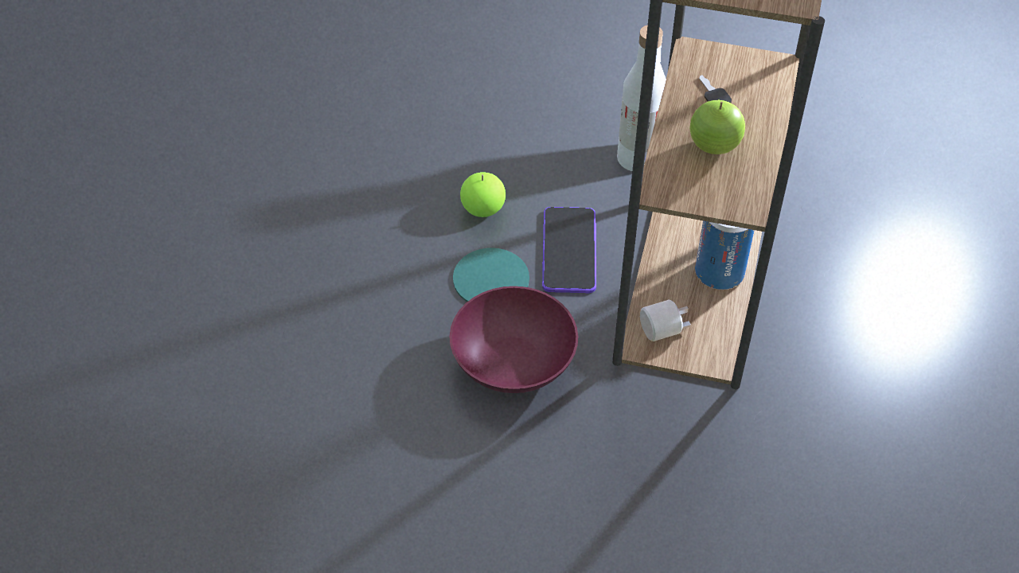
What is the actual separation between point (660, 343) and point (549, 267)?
188mm

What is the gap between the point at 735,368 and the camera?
5.535ft

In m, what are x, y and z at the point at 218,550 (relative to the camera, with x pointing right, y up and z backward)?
(-0.333, -0.302, -1.574)

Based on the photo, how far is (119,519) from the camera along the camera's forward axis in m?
1.60

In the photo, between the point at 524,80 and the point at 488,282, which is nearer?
the point at 488,282

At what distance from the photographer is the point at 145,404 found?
1700mm

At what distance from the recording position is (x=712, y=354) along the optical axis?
1.74 m

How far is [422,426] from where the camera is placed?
1682mm

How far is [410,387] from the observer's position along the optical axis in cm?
171.8

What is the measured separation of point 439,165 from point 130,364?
51.6 centimetres

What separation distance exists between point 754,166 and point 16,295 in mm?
971

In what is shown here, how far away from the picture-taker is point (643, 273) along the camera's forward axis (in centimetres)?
182.6

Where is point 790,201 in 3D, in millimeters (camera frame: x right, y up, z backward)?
(393, 118, -1919)

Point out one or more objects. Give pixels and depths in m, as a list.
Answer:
- can (723, 255): 1.750 m
- key (714, 92): 1.622 m

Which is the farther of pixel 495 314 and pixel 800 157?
pixel 800 157

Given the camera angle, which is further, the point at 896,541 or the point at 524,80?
the point at 524,80

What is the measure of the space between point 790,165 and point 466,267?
55.8cm

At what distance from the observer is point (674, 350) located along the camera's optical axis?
5.728 ft
